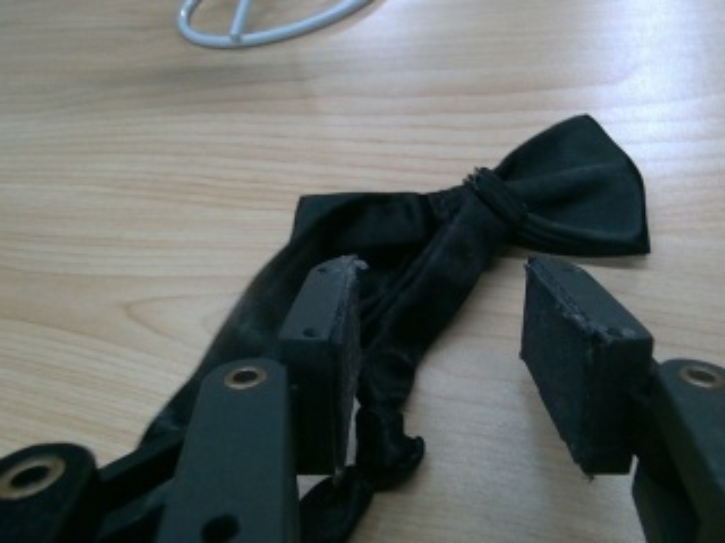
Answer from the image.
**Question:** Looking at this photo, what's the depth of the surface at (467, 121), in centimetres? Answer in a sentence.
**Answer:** The surface at (467, 121) appears at a camera distance of 18 cm.

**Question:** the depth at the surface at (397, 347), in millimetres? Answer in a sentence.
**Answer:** Along the camera's viewing axis, the surface at (397, 347) is 108 mm out.

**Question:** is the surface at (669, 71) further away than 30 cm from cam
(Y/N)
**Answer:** N.

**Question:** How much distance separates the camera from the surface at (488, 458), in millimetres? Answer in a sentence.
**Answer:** The surface at (488, 458) lies at roughly 107 mm from the camera.

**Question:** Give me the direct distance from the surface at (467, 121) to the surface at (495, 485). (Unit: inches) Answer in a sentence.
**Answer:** Going straight from the surface at (467, 121) to the surface at (495, 485) covers 5 in.

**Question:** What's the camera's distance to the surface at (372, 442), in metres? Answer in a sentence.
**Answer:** Looking through the camera, the surface at (372, 442) is about 0.09 m away.

